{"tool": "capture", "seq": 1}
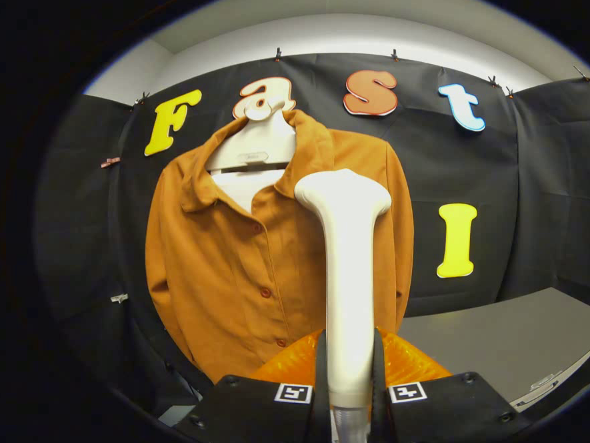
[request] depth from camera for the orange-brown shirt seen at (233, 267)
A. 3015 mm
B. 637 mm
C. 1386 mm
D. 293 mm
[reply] D.
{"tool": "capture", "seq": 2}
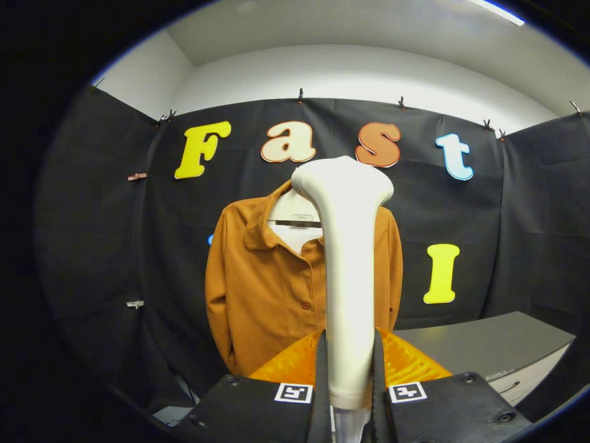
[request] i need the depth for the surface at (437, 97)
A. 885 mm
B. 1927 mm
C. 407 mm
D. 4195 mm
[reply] A.
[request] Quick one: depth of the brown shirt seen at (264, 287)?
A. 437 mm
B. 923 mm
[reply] A.
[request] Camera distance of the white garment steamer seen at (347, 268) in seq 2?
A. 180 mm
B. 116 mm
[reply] B.
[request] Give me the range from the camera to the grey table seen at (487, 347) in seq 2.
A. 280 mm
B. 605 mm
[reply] A.
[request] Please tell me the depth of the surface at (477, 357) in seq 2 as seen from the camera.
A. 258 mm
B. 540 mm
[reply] A.
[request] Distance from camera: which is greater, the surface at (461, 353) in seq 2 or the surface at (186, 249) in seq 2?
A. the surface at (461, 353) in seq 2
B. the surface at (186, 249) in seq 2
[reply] B.
